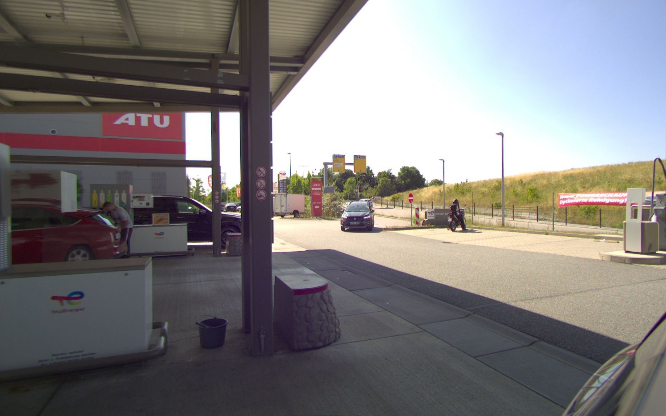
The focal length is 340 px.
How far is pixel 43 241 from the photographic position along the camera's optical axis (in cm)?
653

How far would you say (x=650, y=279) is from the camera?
21.9ft

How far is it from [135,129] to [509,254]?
27.2 metres

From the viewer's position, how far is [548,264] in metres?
8.27

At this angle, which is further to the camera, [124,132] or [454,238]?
[124,132]

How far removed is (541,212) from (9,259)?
39152mm

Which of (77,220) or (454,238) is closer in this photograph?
(77,220)

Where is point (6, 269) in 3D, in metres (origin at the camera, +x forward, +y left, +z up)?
(2.98, 2.78, -0.55)

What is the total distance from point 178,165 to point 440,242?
993 cm

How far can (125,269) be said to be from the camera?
8.01 m

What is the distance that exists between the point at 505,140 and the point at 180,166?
657 inches

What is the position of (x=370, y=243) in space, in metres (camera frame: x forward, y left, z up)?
(13.27, -1.63, -1.47)

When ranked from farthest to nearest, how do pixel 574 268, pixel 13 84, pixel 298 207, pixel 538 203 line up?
pixel 538 203, pixel 298 207, pixel 574 268, pixel 13 84

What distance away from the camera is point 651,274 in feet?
23.4

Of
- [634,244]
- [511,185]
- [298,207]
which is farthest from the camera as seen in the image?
[511,185]

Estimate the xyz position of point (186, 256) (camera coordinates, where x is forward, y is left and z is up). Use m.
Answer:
(9.83, 4.05, -1.44)

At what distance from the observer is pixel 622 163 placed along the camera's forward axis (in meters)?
48.2

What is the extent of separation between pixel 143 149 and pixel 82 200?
26.8 meters

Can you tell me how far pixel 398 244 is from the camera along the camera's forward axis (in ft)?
42.8

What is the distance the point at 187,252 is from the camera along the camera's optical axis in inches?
379

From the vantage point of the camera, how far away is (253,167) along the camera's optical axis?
11.2ft

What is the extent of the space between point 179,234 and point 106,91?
6779 millimetres

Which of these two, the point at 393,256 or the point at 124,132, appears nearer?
the point at 393,256
